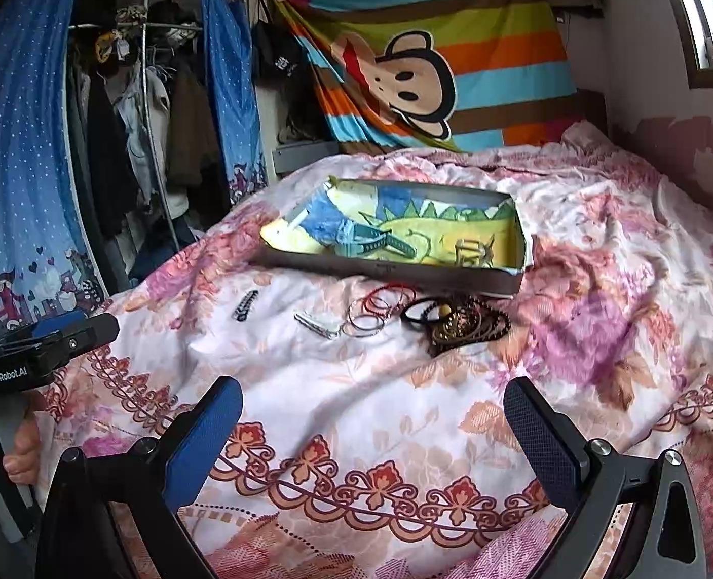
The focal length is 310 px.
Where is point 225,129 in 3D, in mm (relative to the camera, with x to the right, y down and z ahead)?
(-538, -648, 1066)

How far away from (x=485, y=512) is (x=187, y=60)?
5.097 feet

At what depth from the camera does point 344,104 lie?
51.34 inches

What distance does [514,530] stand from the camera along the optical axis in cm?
10.6

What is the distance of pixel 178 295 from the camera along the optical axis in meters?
0.367

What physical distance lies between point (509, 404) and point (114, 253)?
1.066 meters

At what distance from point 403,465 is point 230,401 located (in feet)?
0.404

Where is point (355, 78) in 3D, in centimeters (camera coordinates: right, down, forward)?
(-1.5, -111.2, 136.9)

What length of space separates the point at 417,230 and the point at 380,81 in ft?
4.615

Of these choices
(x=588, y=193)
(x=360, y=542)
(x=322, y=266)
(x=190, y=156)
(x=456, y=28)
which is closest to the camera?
(x=360, y=542)

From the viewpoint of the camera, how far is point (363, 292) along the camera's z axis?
0.363 m

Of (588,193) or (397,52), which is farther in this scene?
(397,52)

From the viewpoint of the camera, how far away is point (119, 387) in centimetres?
24.5

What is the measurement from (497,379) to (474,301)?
0.115 metres

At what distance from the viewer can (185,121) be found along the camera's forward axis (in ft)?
3.025

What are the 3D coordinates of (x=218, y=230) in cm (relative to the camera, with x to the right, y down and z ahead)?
(-28.8, -12.2, 59.7)

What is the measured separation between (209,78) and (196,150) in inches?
13.62

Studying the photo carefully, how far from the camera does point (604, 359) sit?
0.209 m

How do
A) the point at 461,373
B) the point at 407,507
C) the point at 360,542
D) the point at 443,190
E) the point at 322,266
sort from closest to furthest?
1. the point at 360,542
2. the point at 407,507
3. the point at 461,373
4. the point at 322,266
5. the point at 443,190

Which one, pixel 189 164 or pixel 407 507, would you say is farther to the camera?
pixel 189 164

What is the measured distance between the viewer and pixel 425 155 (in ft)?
4.178

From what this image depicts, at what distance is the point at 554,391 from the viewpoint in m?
0.203

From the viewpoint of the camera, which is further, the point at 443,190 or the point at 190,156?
the point at 190,156
